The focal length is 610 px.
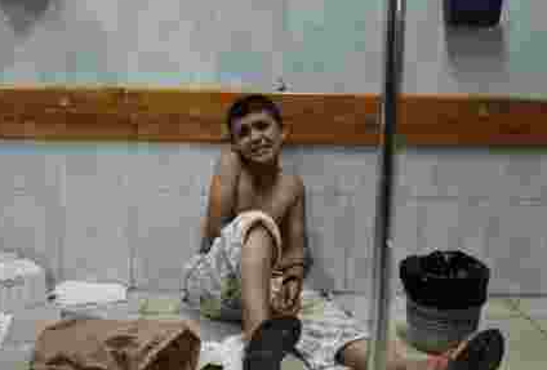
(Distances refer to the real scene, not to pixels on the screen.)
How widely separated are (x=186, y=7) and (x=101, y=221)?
3.14 ft

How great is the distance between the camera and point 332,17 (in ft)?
8.20

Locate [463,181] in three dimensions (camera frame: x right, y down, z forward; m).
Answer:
(0.80, -0.02, 2.61)

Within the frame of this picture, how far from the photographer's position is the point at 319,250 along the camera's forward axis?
261cm

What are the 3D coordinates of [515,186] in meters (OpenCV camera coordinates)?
(1.03, 0.01, 2.62)

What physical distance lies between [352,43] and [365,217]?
0.72m

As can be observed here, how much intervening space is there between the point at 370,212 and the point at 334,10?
84 centimetres

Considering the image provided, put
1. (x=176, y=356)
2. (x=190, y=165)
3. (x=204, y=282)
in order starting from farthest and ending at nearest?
(x=190, y=165) > (x=204, y=282) > (x=176, y=356)

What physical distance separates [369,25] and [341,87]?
274mm

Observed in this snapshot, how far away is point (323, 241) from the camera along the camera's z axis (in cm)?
261

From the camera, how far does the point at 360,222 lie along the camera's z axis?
2.60 meters

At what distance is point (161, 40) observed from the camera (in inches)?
97.9

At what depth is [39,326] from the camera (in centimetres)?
220

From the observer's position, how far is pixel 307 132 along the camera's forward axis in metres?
2.53

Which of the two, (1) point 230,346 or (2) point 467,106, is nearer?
(1) point 230,346

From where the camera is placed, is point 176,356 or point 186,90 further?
point 186,90

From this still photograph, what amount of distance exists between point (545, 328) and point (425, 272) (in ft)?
1.99

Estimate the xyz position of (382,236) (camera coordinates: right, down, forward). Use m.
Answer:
(0.17, 0.08, 0.97)

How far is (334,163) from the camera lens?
8.42 ft

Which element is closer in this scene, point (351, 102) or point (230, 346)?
point (230, 346)

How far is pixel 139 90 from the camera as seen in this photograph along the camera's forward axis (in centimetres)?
250

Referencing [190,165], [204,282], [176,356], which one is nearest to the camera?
[176,356]

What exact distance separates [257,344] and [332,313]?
0.68 m
